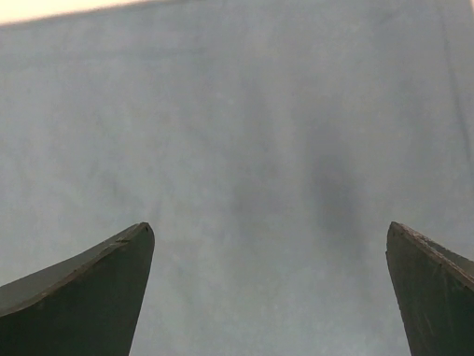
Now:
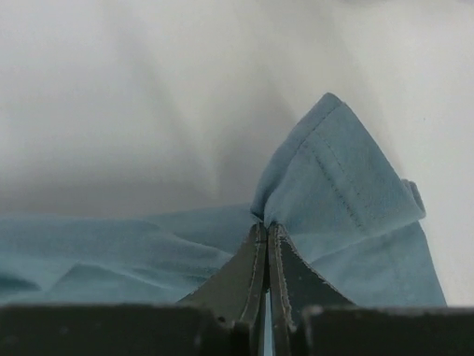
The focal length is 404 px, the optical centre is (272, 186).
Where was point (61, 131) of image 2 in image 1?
out of view
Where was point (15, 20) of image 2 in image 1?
out of view
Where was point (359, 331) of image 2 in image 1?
on the gripper
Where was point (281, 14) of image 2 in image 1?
out of view
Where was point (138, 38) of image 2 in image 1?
out of view
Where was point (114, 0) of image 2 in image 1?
out of view
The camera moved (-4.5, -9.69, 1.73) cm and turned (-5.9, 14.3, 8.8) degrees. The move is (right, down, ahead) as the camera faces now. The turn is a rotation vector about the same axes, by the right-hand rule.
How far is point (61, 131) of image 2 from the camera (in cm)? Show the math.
Match in image 1: out of view, so can't triangulate
Estimated depth ≈ 18.5 cm
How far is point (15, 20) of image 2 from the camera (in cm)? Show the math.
Match in image 1: out of view, so can't triangulate
Estimated depth ≈ 18.0 cm
